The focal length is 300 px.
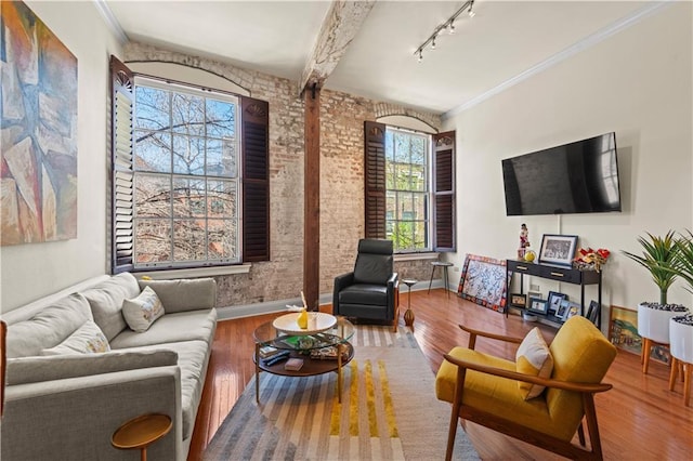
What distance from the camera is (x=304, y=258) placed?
4.15 m

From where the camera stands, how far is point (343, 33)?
2939mm

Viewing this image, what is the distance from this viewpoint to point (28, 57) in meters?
1.76

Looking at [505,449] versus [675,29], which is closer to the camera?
[505,449]

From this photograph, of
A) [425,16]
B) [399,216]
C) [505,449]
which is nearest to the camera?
[505,449]

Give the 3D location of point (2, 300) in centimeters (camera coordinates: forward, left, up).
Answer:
(162, 187, -38)

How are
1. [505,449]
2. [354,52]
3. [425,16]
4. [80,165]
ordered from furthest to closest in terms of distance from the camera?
[354,52], [425,16], [80,165], [505,449]

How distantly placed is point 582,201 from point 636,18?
6.06 feet

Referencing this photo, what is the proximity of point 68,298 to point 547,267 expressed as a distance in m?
4.52

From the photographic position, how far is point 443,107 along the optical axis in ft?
17.8

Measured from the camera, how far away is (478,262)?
495cm

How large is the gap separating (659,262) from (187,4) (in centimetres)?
484

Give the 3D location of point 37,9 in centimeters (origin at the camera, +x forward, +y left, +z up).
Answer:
(189, 196, 141)

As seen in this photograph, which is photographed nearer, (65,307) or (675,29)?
(65,307)

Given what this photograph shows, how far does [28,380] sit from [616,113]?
4974mm

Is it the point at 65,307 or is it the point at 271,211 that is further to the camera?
the point at 271,211

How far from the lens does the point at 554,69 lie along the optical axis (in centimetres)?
376

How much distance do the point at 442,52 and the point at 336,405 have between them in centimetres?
394

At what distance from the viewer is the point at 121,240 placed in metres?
3.18

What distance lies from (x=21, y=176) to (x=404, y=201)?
4811mm

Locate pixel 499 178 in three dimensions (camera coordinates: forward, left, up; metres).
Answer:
(4.59, -2.36, 0.81)

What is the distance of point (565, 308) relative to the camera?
3.62 m

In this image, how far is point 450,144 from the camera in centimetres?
546
